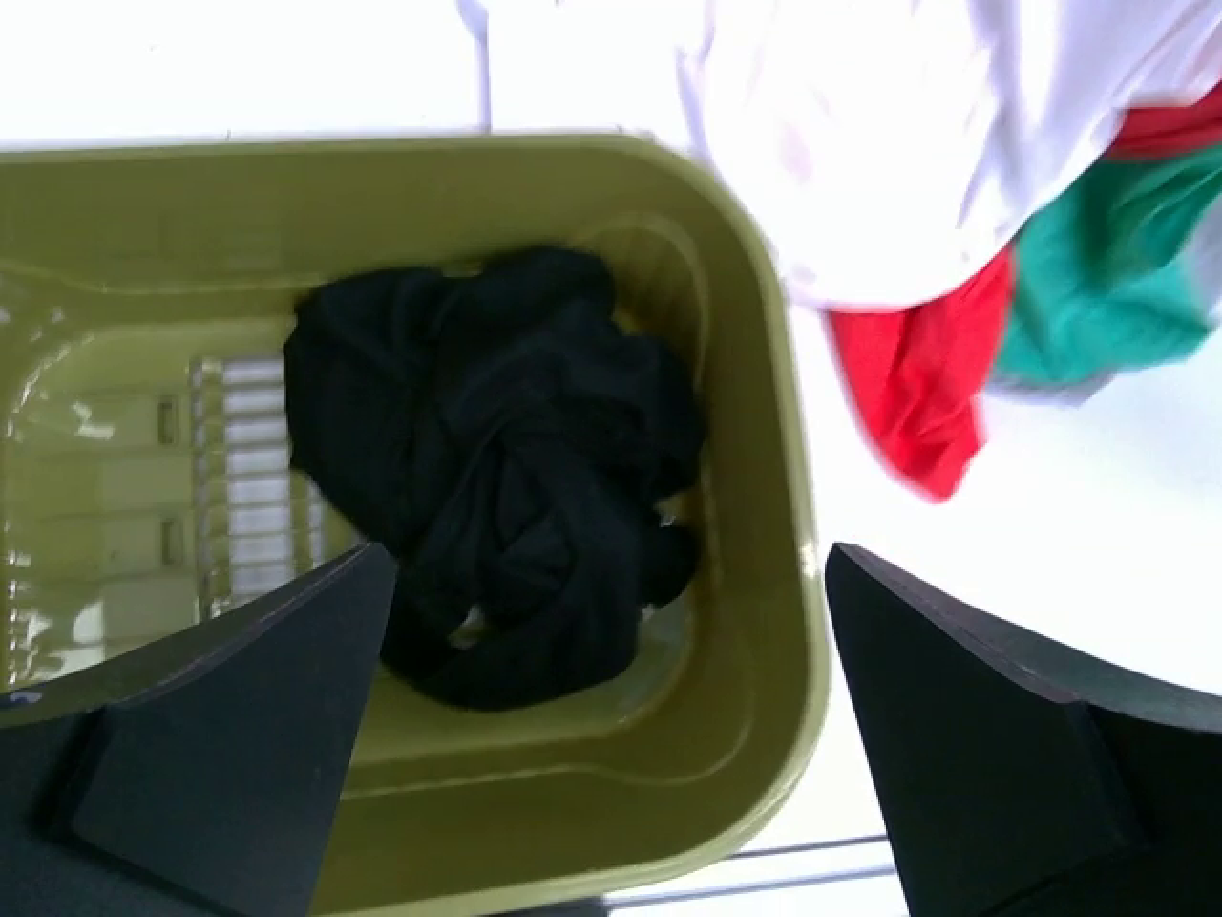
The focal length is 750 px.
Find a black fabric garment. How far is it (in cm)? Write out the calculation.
Pixel: (503, 438)
Edge pixels: (473, 278), (535, 701)
Apparent span = sqrt((535 - 473)^2 + (701 - 278)^2) = 428 px
Real span: about 20.6 cm
Depth = focal length * real span / apparent span = 750 * 20.6 / 428 = 36.1 cm
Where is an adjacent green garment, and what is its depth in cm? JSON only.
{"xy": [1104, 297], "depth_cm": 43.0}
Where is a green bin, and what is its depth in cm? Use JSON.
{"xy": [155, 266], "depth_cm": 34.0}
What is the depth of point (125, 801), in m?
0.070
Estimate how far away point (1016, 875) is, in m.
0.080
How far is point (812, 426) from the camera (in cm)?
45.7
